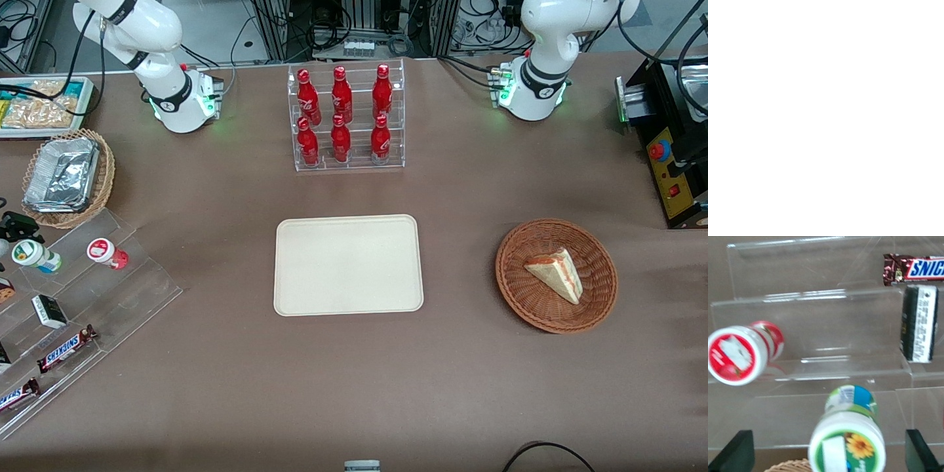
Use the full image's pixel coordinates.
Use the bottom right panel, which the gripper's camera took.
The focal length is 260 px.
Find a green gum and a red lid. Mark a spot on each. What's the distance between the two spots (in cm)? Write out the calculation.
Green gum: at (847, 450), depth ≈ 18.0 cm
Red lid: at (736, 354), depth ≈ 23.7 cm
Gap across the image ≈ 12.1 cm
Depth gap = 23.7 − 18.0 = 5.7 cm
Total distance = √(gap across the image² + depth gap²) = √(12.1² + 5.7²) = 13.4 cm
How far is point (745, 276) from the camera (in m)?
0.394
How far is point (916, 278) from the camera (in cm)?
33.5
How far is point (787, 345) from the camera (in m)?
0.406
